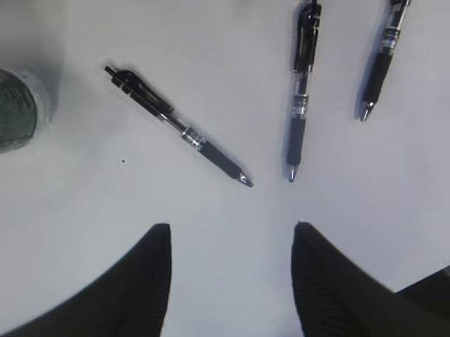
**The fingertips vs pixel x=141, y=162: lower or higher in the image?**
Lower.

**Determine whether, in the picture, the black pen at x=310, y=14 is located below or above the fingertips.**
Above.

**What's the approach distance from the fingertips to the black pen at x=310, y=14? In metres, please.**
~0.180 metres.

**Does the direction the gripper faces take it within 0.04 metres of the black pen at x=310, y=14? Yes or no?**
No.

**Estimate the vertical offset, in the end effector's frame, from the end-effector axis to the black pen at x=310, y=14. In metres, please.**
Up: 0.079 metres.

